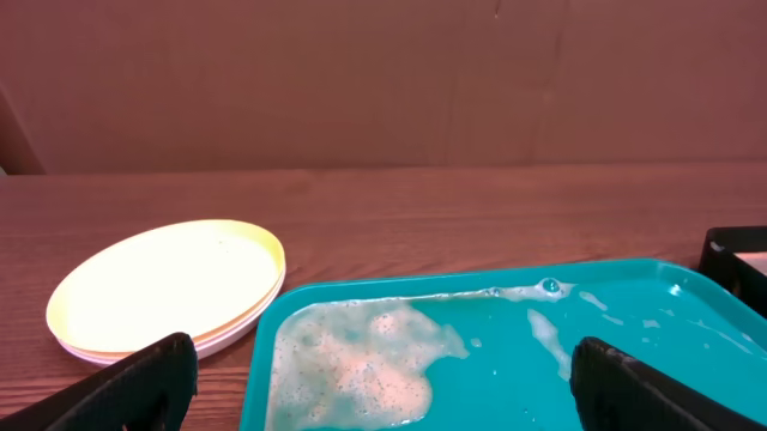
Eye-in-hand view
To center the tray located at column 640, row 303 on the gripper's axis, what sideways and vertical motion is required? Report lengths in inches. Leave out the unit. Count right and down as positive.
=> 9.2, 6.1
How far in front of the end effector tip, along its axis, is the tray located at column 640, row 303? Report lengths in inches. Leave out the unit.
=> 8.4
